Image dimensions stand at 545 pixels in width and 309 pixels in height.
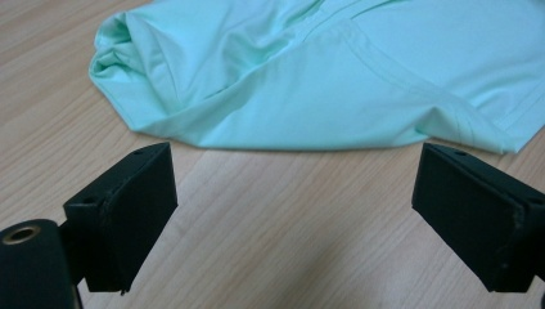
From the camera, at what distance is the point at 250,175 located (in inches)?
6.35

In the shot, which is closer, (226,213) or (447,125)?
(226,213)

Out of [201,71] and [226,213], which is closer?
[226,213]

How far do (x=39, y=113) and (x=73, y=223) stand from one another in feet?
0.56

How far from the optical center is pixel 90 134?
0.18 meters

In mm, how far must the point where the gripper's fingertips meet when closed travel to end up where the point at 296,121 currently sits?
71

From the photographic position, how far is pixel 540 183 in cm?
15.5

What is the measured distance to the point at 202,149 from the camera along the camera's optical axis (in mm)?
170

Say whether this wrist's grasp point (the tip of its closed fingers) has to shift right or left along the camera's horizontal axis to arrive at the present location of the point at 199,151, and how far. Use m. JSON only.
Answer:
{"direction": "left", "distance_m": 0.049}

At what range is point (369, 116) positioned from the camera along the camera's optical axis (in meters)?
0.18

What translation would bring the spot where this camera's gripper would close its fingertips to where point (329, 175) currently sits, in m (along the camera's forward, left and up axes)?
(0.052, -0.028, -0.017)

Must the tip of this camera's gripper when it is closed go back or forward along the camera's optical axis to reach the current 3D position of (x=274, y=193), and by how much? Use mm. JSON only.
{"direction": "forward", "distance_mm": 48}

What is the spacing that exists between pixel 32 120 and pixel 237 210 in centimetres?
15.2

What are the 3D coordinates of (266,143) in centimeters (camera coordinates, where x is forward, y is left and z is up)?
(16.9, 0.4, 0.7)

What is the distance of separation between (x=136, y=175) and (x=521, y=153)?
204 mm

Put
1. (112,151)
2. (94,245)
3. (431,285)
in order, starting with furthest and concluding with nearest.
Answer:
(112,151) → (431,285) → (94,245)

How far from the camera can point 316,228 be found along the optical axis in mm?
147

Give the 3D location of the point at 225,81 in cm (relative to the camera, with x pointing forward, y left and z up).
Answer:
(18.4, 3.1, 4.8)

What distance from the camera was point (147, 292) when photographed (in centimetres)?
13.5

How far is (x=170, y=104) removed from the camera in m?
0.18

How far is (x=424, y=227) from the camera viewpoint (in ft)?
0.48

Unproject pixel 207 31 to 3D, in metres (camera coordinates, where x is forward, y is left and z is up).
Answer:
(0.213, 0.050, 0.094)

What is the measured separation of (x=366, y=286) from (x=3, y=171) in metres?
0.22

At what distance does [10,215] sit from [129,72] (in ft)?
0.36

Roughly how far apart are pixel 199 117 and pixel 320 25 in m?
0.12

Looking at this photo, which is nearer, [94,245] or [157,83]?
[94,245]

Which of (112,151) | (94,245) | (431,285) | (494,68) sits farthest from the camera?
(494,68)
